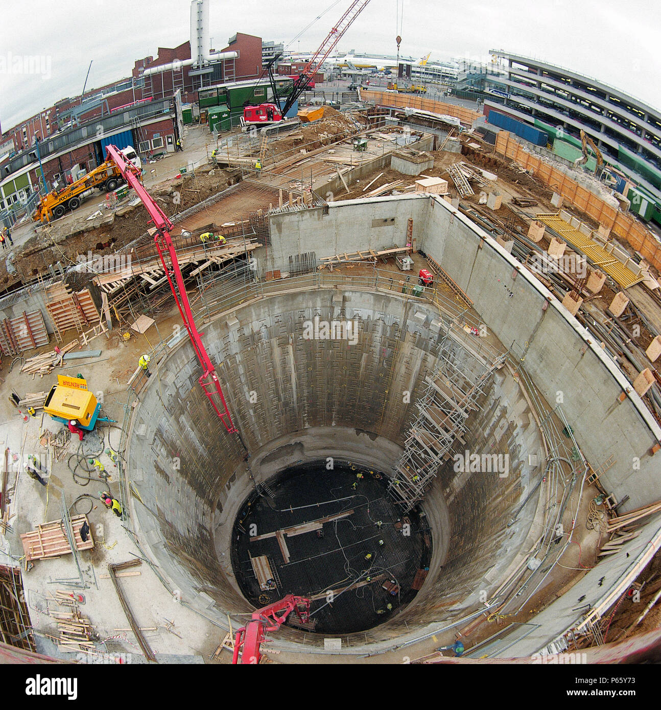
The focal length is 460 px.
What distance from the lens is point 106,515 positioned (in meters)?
15.3

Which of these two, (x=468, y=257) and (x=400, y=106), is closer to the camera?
(x=468, y=257)

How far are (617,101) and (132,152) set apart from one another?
45.8 meters

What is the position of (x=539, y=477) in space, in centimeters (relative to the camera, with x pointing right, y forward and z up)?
(797, 1742, -468)

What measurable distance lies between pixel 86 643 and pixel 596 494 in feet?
57.4

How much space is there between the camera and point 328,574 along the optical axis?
23.1 metres

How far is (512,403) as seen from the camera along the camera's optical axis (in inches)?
794

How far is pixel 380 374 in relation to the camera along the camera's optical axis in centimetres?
2627

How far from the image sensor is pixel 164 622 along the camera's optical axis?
1339 centimetres

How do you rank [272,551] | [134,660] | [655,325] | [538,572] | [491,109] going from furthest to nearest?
1. [491,109]
2. [272,551]
3. [655,325]
4. [538,572]
5. [134,660]

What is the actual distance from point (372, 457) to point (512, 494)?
413 inches

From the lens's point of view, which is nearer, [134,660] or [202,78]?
[134,660]

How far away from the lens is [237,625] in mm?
14539

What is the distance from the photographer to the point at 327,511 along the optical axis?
25562 millimetres

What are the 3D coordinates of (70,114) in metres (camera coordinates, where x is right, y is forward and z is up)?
(-19.71, 34.72, 18.24)

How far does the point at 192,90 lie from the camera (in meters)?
41.2

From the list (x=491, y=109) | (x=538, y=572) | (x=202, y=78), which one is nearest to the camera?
(x=538, y=572)

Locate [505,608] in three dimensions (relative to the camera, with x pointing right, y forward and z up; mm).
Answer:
(5531, 14422, -7978)

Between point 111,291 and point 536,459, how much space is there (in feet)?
65.0

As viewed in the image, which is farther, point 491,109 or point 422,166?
point 491,109

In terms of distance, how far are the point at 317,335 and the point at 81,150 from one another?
77.0 feet

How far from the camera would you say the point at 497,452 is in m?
20.8

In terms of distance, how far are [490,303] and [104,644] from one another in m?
20.1
